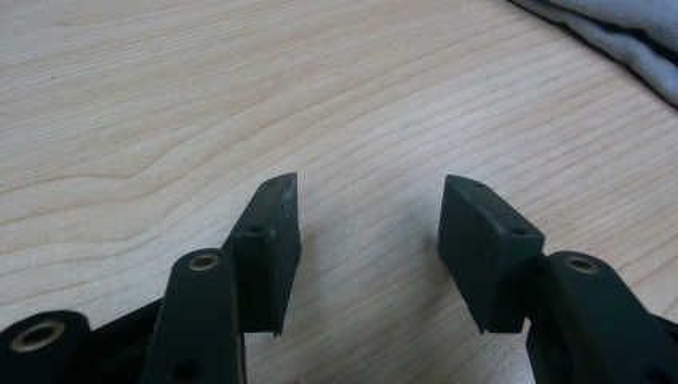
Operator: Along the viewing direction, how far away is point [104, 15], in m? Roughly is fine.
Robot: 0.18 m
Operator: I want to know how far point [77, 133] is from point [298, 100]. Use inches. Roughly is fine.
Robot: 4 in
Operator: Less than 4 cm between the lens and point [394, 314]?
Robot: no
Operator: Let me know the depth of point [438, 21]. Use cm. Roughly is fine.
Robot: 17 cm
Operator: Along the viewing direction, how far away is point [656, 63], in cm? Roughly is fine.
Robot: 14 cm
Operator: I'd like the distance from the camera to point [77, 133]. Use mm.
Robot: 138 mm
